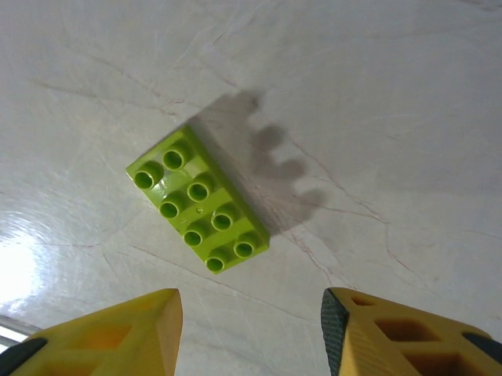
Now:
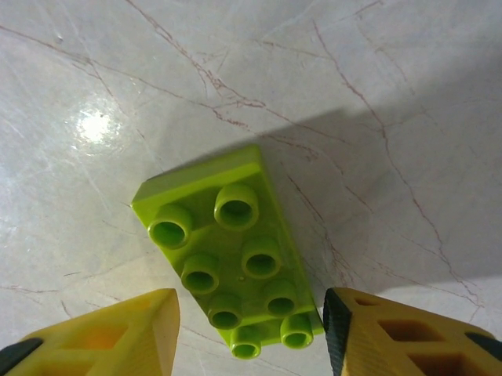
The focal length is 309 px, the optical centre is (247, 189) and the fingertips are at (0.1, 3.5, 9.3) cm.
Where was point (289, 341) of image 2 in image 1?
[239, 251]
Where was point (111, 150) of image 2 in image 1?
[113, 142]
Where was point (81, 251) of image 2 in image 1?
[108, 212]
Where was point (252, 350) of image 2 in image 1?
[220, 265]
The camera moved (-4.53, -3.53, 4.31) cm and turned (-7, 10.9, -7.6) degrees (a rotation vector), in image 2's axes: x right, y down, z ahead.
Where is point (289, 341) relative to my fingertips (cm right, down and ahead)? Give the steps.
In image 1: (239, 251)
Lens distortion: small
With the camera's turn undone = (239, 251) rotated by (7, -10.9, 7.6) degrees = (174, 208)
Shift in y = 208 - 341 = -133 px
Pixels from centre = 208 - 189 = 19 px
Depth = (focal length * move down - pixels from centre * move ahead) / shift = (309 * (-3.53) - 19 * 4.31) / (-133) = (-1090.77 - 81.89) / (-133) = -1172.66 / (-133) = 8.8 cm
Right of the camera = (x - centre x) * depth / focal length = (289 - 247) * 8.8 / 309 = 1.2 cm
Down from the camera = (y - centre y) * depth / focal length = (341 - 189) * 8.8 / 309 = 4.3 cm
Offset = (right, down, depth) - fingertips = (1.2, 4.3, 8.8) - (0.1, 3.5, 9.3) = (1.1, 0.8, -0.5) cm
Would closing now pinch that exact spot? yes
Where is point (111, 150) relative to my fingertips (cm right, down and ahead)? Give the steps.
In image 1: (113, 142)
Lens distortion: small
With the camera's turn undone = (113, 142) rotated by (7, -10.9, 7.6) degrees = (42, 70)
Shift in y = 70 - 150 = -80 px
Pixels from centre = 70 - 189 = -119 px
Depth = (focal length * move down - pixels from centre * move ahead) / shift = (309 * (-3.53) - (-119) * 4.31) / (-80) = (-1090.77 - (-512.89)) / (-80) = -577.88 / (-80) = 7.2 cm
Right of the camera = (x - centre x) * depth / focal length = (111 - 247) * 7.2 / 309 = -3.2 cm
Down from the camera = (y - centre y) * depth / focal length = (150 - 189) * 7.2 / 309 = -0.9 cm
Offset = (right, down, depth) - fingertips = (-3.2, -0.9, 7.2) - (0.1, 3.5, 9.3) = (-3.3, -4.4, -2.1) cm
Would closing now pinch that exact spot? no
